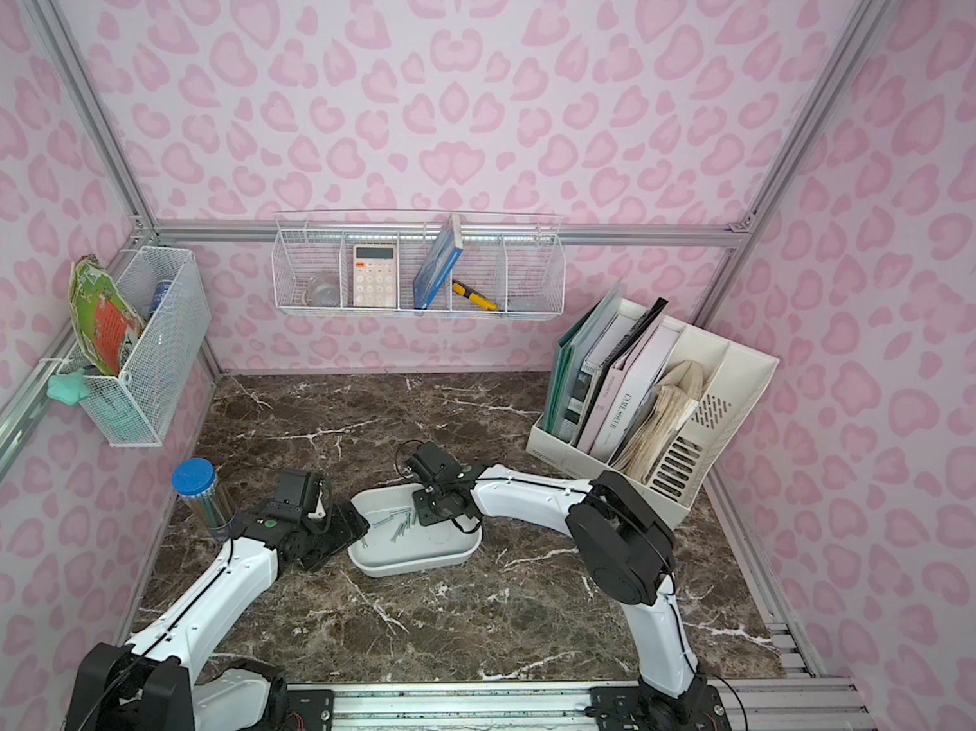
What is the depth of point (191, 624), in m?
0.466
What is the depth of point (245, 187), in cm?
92.0
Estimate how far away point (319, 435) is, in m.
1.110
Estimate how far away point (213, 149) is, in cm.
86.5
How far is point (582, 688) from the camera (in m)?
0.780
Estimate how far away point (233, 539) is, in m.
0.587
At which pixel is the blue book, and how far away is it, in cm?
(441, 264), 89.0 cm
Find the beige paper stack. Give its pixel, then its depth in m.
(656, 421), 0.892 m
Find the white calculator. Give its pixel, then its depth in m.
(374, 266), 0.970 m
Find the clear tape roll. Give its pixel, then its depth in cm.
(317, 294), 95.9 cm
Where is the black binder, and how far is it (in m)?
(607, 338), 0.940 m
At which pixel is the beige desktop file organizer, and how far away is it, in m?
(645, 397), 0.877 m
